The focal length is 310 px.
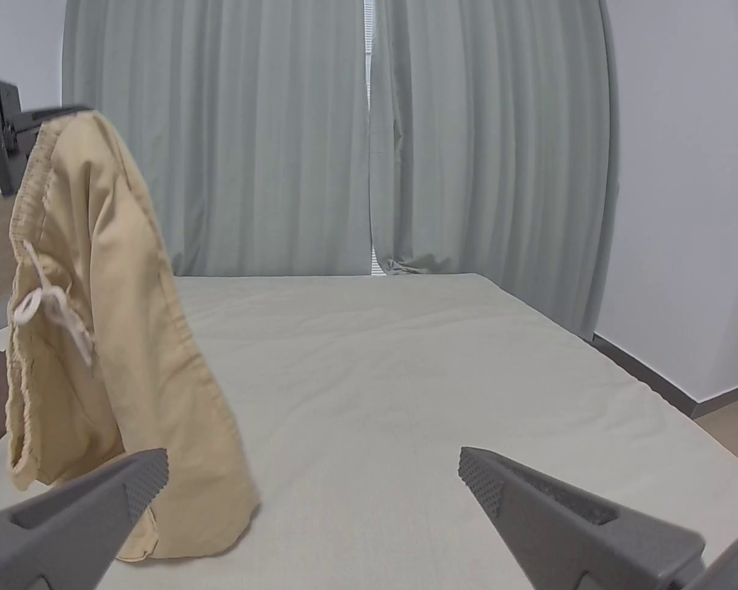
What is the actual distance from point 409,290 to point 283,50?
116.6 cm

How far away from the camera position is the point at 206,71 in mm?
1099

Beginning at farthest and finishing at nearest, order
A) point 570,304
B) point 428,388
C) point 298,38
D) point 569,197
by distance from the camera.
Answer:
point 570,304 → point 569,197 → point 298,38 → point 428,388

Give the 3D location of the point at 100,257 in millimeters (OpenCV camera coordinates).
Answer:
(-199, -29, 182)

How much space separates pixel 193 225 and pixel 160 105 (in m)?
0.597

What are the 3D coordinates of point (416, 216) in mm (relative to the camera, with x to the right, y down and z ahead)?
(218, -352, 1419)

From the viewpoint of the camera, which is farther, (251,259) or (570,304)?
(570,304)

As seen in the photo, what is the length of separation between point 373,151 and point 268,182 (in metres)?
0.484

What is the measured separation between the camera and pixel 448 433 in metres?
0.496

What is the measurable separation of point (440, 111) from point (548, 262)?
92.0 centimetres

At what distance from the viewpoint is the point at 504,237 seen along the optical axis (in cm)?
153.0

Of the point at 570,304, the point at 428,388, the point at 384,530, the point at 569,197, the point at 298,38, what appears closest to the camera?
the point at 384,530

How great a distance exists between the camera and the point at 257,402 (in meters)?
0.537

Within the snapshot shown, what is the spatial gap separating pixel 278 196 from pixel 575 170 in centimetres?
146.8

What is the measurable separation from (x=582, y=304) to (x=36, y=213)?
2117mm

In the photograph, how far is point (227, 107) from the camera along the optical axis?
115.2 cm

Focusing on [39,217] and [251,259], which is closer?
[39,217]

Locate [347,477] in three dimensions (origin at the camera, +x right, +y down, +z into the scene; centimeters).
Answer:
(-2.3, 25.1, 39.8)

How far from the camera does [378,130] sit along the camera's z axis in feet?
4.224

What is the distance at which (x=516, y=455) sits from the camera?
44.7 centimetres

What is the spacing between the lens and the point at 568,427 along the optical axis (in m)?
0.505

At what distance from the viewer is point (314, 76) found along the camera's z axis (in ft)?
3.869

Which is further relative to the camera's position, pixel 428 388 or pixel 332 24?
pixel 332 24
